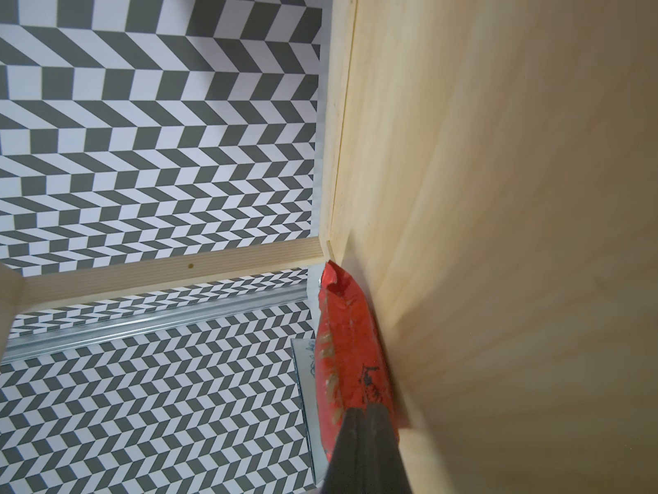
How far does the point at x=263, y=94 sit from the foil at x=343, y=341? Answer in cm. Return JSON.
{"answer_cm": 24.9}
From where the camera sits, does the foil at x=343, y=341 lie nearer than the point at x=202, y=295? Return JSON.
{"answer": true}
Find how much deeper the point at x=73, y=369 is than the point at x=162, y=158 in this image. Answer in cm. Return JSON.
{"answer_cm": 23.3}
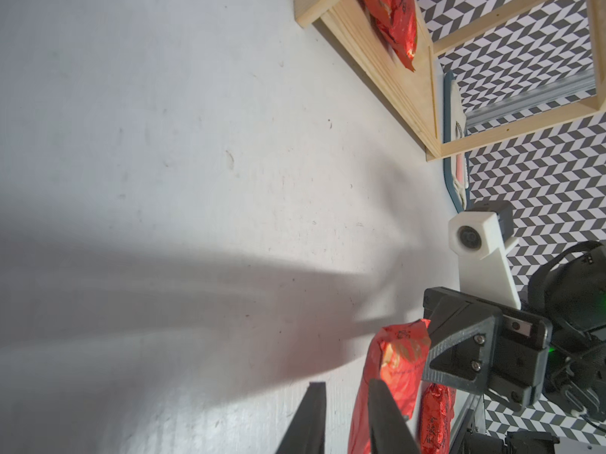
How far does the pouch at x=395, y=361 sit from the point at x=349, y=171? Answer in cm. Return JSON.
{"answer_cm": 14.9}
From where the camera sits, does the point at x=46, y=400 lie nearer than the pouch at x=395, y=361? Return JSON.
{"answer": true}
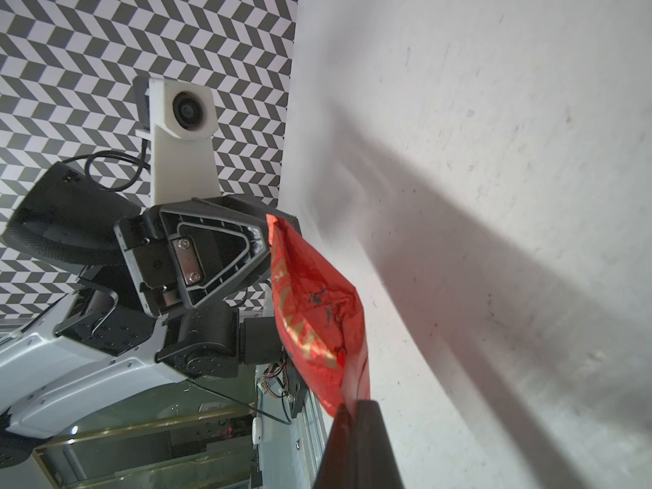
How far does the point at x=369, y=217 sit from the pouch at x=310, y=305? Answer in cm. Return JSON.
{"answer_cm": 8.8}
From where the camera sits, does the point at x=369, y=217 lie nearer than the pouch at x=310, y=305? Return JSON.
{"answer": false}
